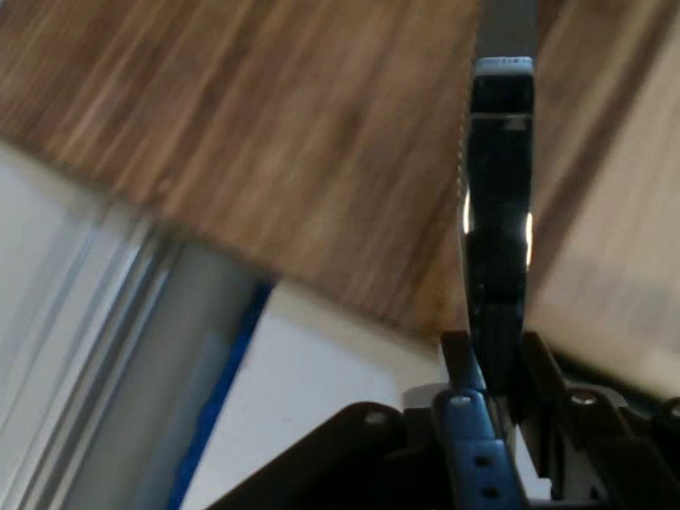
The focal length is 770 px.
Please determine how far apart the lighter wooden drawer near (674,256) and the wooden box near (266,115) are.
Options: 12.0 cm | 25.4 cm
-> 25.4 cm
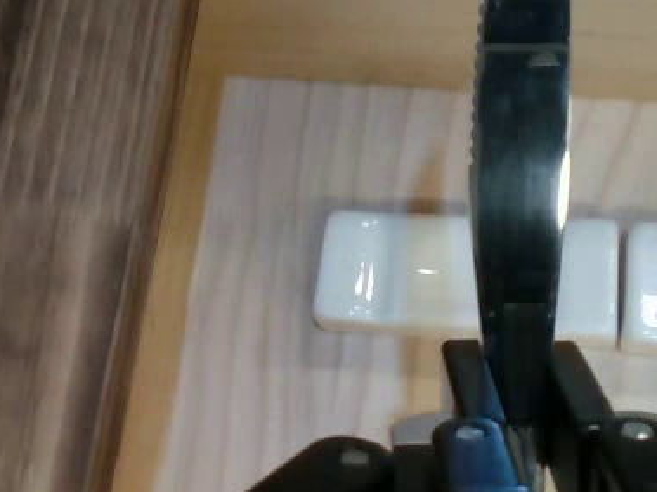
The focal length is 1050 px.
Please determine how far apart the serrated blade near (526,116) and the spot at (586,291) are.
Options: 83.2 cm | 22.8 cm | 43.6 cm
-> 22.8 cm
